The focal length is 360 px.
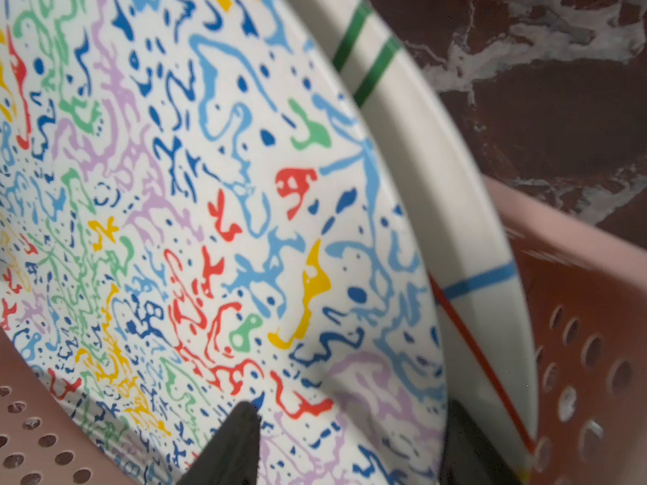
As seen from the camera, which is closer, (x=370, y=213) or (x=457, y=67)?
(x=370, y=213)

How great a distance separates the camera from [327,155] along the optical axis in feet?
0.234

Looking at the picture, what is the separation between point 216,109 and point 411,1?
4.83 inches

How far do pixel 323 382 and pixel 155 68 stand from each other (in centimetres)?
8.6

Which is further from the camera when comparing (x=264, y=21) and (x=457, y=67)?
(x=457, y=67)

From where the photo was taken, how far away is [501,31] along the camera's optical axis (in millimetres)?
143

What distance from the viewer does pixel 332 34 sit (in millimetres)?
64

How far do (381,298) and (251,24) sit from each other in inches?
2.26

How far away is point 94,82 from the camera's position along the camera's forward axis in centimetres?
10.4

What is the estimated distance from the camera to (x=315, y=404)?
0.107m

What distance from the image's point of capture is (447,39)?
0.151 meters

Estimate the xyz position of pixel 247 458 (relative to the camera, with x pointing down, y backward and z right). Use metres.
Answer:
(0.048, -0.092, -0.018)

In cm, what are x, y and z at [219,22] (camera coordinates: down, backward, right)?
(-4.1, -7.1, -2.0)

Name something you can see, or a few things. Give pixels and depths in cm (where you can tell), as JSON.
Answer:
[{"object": "striped plate", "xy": [423, 147]}, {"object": "squiggle plate", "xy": [172, 175], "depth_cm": 10.2}]

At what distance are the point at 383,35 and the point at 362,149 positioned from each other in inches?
0.73

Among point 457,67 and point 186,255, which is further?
point 457,67

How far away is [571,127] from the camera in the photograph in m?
0.136

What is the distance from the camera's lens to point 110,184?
12.5 centimetres
